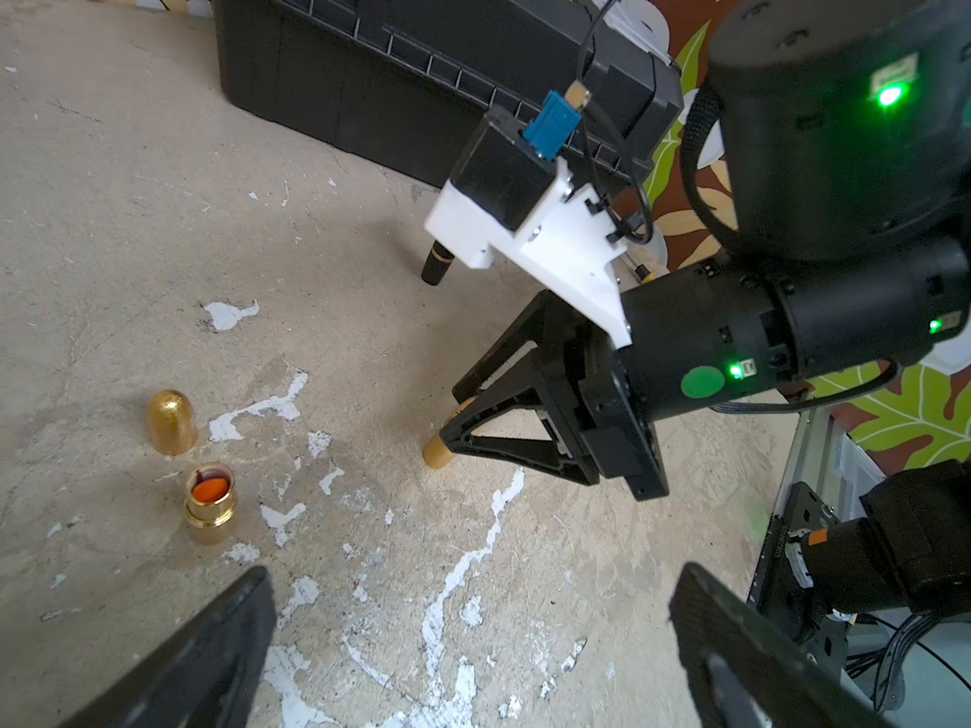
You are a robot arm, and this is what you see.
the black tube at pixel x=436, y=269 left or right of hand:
Left
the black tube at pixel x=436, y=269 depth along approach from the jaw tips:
275mm
